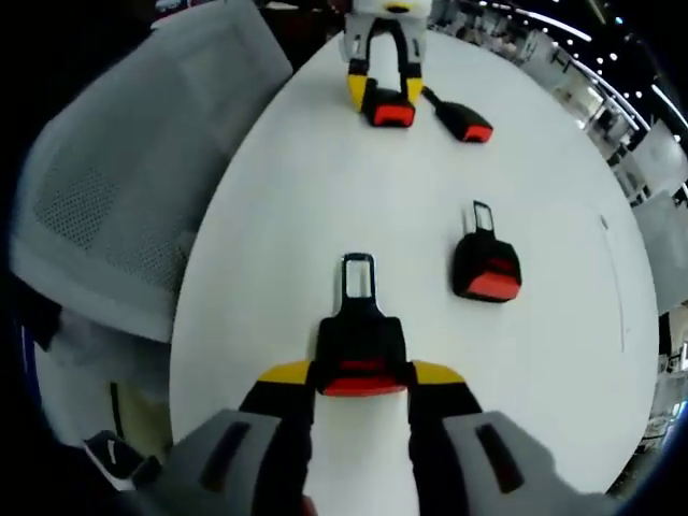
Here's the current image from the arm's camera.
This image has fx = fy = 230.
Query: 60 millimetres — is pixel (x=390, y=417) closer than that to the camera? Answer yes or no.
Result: no
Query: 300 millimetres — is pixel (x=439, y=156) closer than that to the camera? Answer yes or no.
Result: yes
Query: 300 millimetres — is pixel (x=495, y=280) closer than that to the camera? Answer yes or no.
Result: yes
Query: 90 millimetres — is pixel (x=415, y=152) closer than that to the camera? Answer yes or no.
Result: no
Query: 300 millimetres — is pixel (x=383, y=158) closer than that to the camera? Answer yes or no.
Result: yes
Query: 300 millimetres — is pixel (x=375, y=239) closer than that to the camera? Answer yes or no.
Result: yes
